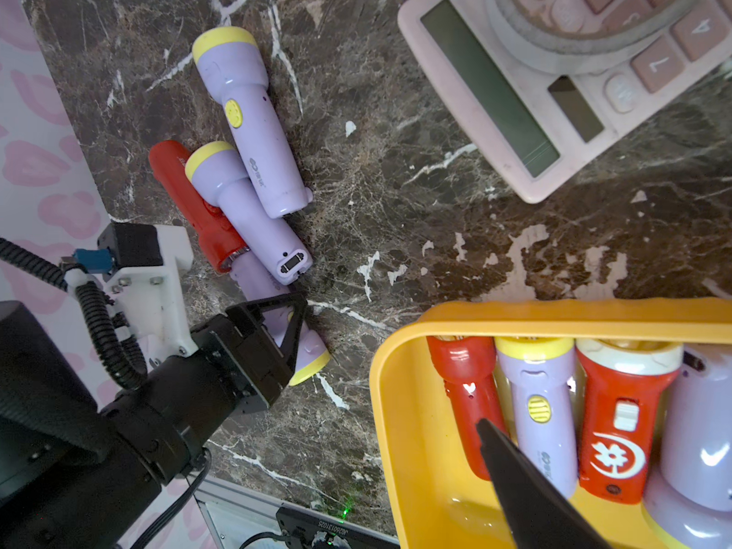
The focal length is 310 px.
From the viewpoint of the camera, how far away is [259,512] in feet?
1.52

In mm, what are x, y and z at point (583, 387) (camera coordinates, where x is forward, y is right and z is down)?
(199, 145, 70)

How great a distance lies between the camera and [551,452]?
0.20m

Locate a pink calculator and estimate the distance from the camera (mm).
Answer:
(515,109), 160 mm

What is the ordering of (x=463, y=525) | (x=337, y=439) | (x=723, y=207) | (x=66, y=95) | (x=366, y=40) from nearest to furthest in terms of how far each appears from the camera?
(x=723, y=207) < (x=366, y=40) < (x=463, y=525) < (x=337, y=439) < (x=66, y=95)

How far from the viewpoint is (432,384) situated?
0.26 m

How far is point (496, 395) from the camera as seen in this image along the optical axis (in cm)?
22.4

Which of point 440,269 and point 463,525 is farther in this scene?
point 463,525

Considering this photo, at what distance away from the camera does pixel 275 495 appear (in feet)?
1.41

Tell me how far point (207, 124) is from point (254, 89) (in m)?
0.09

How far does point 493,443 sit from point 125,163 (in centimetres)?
46.1

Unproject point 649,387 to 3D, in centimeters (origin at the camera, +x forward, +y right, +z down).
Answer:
(16.5, 15.8, 5.9)

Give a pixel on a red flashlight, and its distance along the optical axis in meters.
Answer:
(192, 204), 0.285 meters

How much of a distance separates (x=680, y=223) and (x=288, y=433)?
0.40 meters

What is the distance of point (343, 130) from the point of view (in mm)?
240

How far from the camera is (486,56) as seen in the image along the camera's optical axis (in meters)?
0.16

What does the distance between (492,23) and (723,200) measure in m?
0.15

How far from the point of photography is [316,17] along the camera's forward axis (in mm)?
238

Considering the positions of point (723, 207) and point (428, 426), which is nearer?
point (723, 207)
